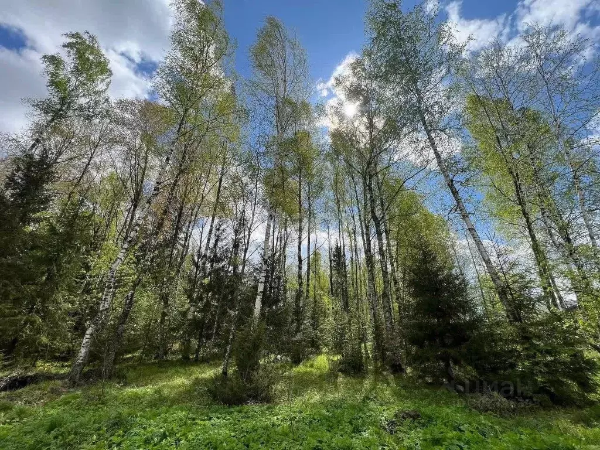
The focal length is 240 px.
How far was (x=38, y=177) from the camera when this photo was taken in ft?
29.7

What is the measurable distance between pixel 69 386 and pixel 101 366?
1902 millimetres

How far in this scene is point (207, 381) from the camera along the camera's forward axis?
811 cm

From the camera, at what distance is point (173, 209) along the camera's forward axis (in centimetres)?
1547

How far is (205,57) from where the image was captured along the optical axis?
33.6ft

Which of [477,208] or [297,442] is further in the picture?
[477,208]

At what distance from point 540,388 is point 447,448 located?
4146 mm

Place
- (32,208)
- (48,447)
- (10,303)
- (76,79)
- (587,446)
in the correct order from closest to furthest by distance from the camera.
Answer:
(587,446) → (48,447) → (10,303) → (32,208) → (76,79)

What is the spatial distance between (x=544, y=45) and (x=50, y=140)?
2266cm

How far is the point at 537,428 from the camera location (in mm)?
4188

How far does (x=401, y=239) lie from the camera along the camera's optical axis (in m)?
15.0

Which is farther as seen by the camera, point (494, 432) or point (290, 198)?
point (290, 198)

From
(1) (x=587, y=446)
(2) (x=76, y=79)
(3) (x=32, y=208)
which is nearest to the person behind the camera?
(1) (x=587, y=446)

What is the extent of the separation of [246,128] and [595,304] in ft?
51.8

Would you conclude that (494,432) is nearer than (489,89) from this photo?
Yes

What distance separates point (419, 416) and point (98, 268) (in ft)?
42.2

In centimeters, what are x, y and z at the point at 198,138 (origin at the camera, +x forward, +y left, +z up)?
(1241, 524, 448)

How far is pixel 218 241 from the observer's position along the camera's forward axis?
14789 millimetres

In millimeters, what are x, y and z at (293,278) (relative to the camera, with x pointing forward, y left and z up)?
(29453, 757, -6523)

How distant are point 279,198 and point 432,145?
22.2 feet

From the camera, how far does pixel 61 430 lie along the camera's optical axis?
4.12m

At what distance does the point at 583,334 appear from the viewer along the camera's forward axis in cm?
564

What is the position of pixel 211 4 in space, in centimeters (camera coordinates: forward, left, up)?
(1036, 382, 954)
